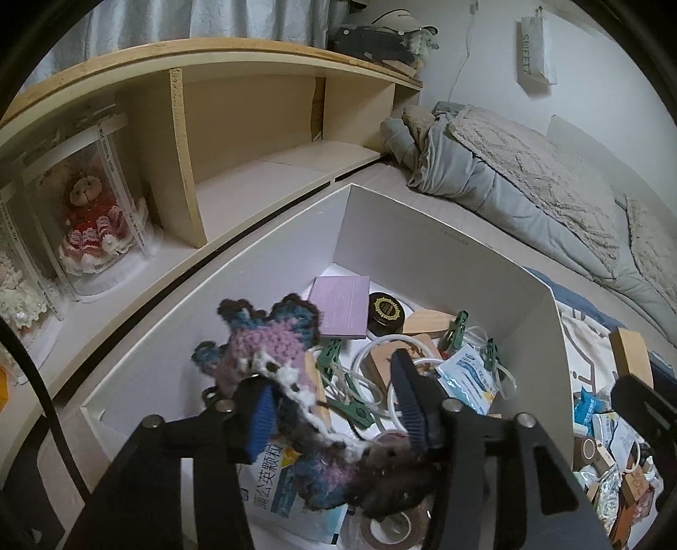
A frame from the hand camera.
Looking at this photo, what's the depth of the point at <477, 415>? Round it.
roughly 7 centimeters
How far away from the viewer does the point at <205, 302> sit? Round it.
roughly 14 centimeters
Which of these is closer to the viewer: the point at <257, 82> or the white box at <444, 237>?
the white box at <444, 237>
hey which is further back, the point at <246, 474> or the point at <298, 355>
the point at <246, 474>
